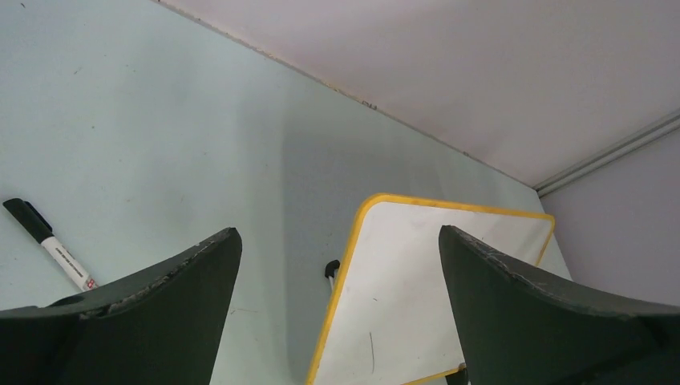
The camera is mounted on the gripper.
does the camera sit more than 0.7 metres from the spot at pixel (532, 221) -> no
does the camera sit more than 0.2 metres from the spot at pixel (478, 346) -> no
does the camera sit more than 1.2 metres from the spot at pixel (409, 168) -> no
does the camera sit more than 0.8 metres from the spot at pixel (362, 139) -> no
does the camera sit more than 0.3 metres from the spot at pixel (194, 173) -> yes
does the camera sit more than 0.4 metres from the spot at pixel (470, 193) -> yes
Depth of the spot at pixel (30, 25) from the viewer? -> approximately 0.360 metres
